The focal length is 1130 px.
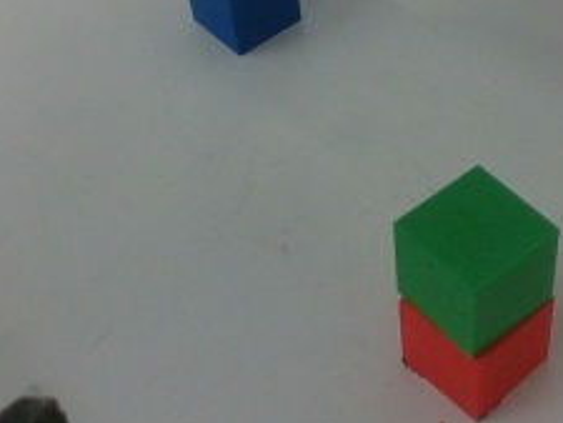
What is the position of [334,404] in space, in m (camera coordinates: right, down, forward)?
(0.025, 0.091, 0.540)

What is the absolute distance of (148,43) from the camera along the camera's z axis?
27.89 inches

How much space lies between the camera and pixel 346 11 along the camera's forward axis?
71.0 cm

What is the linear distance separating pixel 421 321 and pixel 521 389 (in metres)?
0.068

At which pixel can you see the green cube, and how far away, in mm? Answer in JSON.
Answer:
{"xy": [476, 256], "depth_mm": 459}

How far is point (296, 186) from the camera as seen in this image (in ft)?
2.051

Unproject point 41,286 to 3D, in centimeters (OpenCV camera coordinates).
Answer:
(-12.5, 3.9, 60.3)

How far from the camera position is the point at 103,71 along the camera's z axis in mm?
699

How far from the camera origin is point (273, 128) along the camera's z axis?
65.4 cm

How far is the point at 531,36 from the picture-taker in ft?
2.230

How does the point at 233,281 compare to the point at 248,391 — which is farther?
the point at 233,281

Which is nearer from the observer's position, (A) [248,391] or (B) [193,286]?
(A) [248,391]

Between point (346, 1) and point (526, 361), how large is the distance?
290mm

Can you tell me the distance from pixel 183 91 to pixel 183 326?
0.166m

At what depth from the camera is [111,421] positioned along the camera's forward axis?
0.549m

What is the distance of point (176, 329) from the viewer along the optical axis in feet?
1.891

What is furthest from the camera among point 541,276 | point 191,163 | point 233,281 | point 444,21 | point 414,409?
point 444,21

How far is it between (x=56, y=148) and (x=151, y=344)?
0.151 metres
